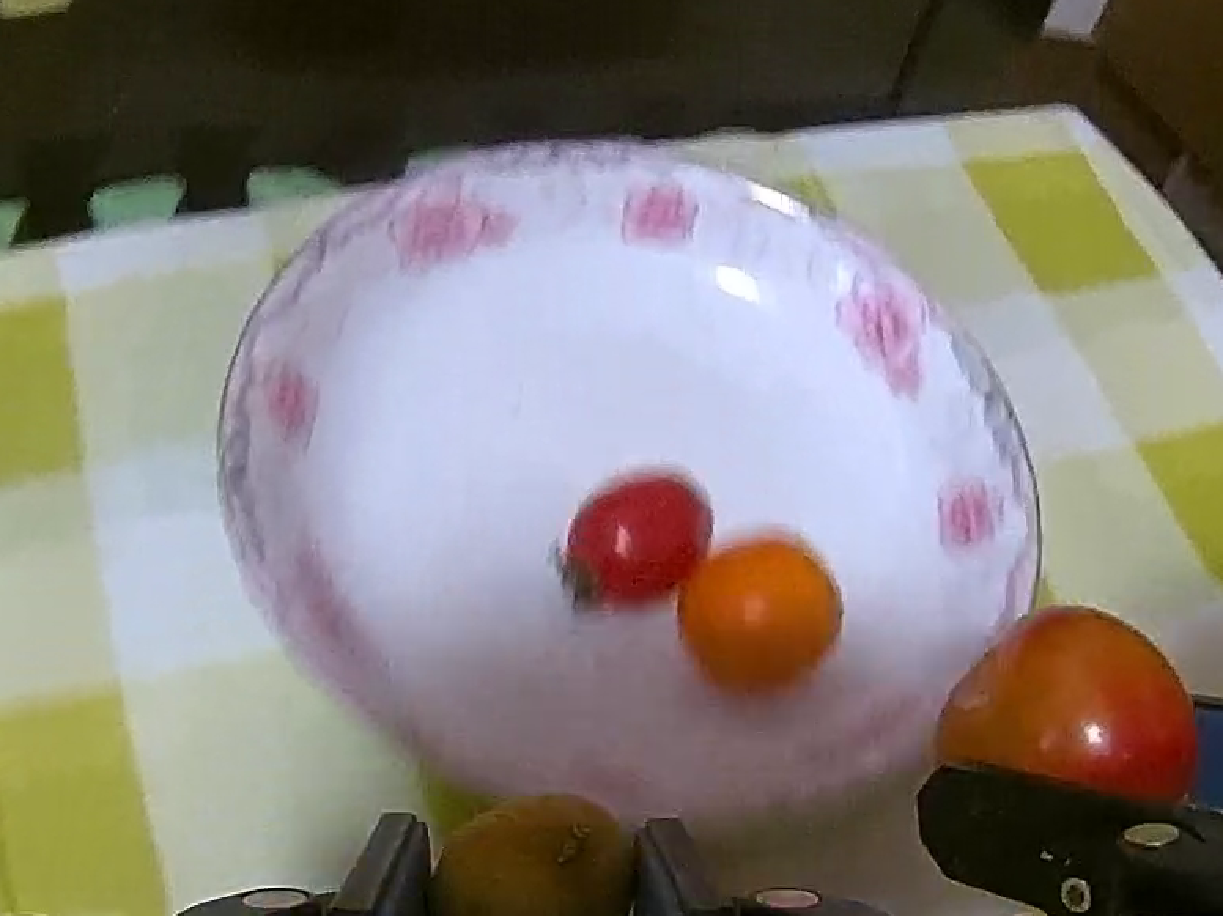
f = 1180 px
(1) Getting the orange tomato seen at (757, 609) to the small red tomato seen at (1072, 694) means moving it which way on screen, right or left?
Solution: Right
(2) Is the 2 centimeters opening of the gripper too small for the orange tomato seen at (757, 609)? Reply YES or NO.
Solution: YES
(3) Answer farther or closer: relative to the camera, which way must the small brownish-green fruit seen at (529, 886) move to reach the orange tomato seen at (757, 609)?
Solution: Farther
(4) In the frame, is the orange tomato seen at (757, 609) to the right or to the left of the small brownish-green fruit seen at (529, 886)?
Solution: Right
(5) Relative to the photo, should the orange tomato seen at (757, 609) be pushed down or up so it arrives at the small brownish-green fruit seen at (529, 886)?
Solution: Down
(6) To put the small brownish-green fruit seen at (529, 886) at the small red tomato seen at (1072, 694), which way in the frame must it move? Answer with up or down.
Solution: Up
